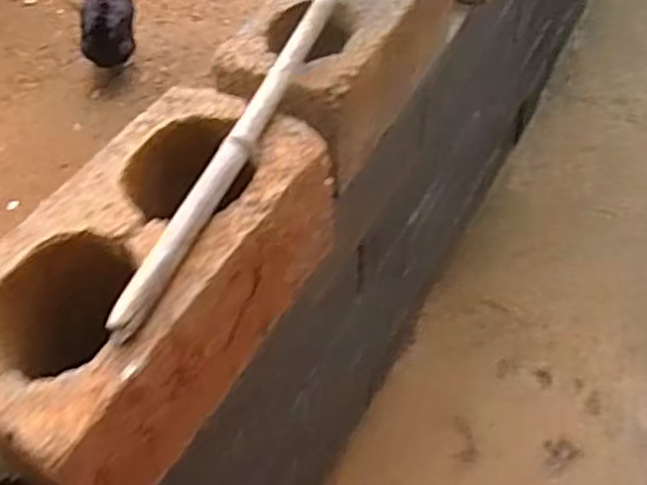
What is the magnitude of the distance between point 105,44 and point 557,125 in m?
1.429

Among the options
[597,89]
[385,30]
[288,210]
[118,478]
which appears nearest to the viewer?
[118,478]

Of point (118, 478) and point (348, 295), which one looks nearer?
point (118, 478)

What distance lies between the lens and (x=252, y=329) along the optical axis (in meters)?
0.693

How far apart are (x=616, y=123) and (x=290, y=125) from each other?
1.633m

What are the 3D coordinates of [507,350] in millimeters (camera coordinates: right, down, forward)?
(386, 226, 1644)

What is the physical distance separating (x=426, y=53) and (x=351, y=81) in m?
0.223

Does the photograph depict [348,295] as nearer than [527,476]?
Yes

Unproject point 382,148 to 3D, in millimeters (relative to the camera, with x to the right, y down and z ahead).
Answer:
(74, -122, 936)

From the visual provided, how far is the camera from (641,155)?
199.7cm

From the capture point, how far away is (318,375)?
107.5 centimetres

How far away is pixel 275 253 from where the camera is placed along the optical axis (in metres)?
0.656

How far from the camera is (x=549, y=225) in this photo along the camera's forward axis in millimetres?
1822

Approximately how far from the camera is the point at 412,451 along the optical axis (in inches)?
58.51

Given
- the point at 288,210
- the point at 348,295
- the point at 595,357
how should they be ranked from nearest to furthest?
the point at 288,210, the point at 348,295, the point at 595,357

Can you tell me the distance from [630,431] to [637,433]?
1.2 centimetres

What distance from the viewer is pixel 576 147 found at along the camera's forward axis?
2005 mm

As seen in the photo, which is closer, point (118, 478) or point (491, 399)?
point (118, 478)

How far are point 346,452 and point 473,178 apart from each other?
0.687 m

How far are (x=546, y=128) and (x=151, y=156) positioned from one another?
157.3 cm

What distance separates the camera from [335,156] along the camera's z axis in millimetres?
790

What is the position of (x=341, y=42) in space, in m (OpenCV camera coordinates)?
(0.020, -0.225, 0.805)

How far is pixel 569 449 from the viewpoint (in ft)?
4.983
